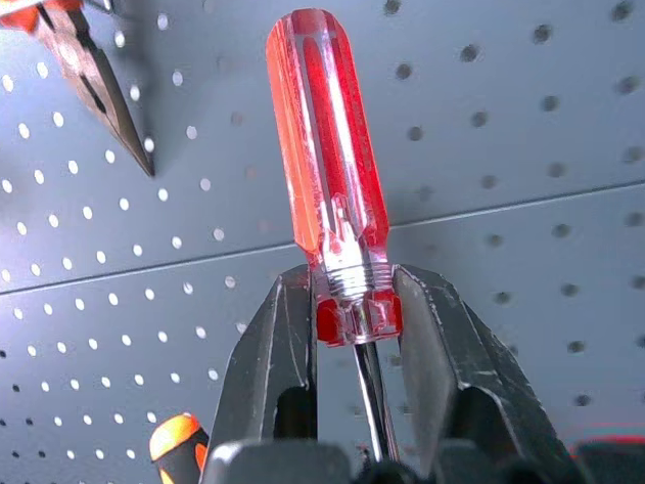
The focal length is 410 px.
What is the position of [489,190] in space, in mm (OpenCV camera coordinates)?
(64, -20, 154)

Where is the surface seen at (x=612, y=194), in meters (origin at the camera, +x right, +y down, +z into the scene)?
(0.104, -0.017, 0.143)

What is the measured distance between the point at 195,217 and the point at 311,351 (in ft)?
0.464

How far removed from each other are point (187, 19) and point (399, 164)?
111mm

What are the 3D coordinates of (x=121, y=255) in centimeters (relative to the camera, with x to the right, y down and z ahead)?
(-10.7, 0.7, 21.2)

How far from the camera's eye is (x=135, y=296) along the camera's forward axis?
0.215 m

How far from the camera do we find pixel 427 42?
149 millimetres

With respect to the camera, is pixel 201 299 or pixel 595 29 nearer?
pixel 595 29

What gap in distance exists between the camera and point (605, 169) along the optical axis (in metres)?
0.142

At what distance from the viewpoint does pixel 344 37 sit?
10.9 centimetres

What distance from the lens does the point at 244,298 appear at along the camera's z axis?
19.6cm

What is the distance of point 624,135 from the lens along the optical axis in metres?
0.138

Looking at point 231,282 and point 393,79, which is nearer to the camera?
point 393,79

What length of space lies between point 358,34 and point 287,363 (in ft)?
0.444

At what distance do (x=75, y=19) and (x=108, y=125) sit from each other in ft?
0.139

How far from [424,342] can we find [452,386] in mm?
14

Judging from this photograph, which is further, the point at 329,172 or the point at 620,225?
the point at 620,225

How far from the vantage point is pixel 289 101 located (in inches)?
4.14

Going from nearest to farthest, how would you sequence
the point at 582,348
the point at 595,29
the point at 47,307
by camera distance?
the point at 595,29 < the point at 582,348 < the point at 47,307

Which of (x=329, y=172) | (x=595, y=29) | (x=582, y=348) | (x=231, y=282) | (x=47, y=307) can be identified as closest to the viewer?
(x=329, y=172)

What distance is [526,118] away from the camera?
0.476 feet

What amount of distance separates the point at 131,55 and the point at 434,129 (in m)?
0.141

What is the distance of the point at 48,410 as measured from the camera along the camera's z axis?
0.256m
